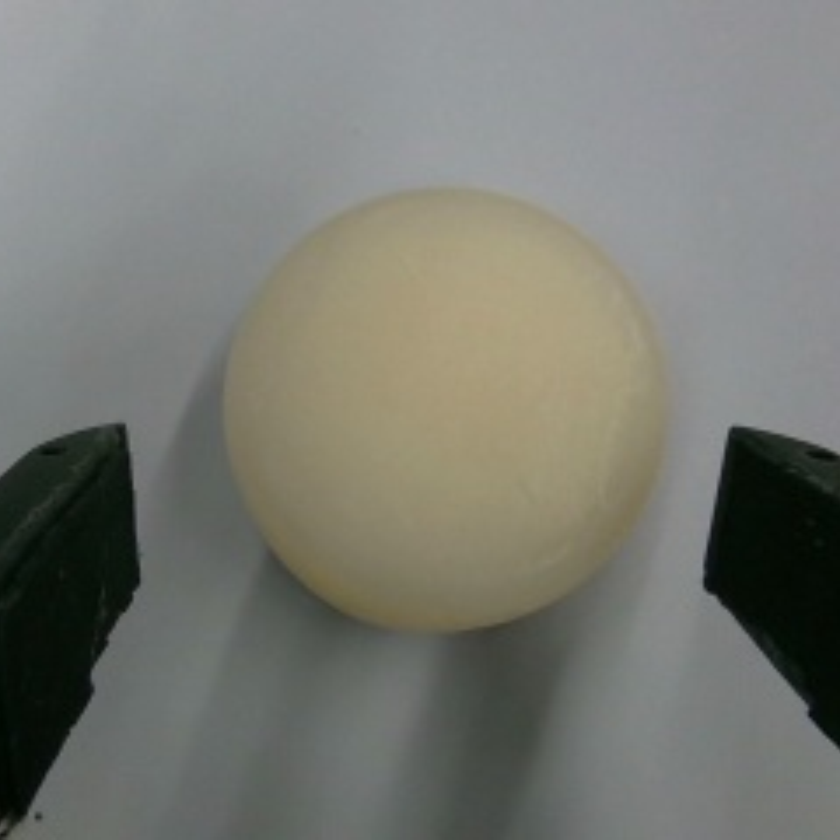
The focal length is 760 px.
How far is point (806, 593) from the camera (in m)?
0.082
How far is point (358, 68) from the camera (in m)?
0.161
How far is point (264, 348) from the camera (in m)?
0.114
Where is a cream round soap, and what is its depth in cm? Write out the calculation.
Pixel: (446, 383)
Endpoints: (225, 409), (663, 409)
Size in pixels = 663 - 225 = 438 px
Physical size ≈ 6.5 cm
Depth = focal length × physical size / size in pixels = 760 × 6.5 / 438 = 11.3 cm
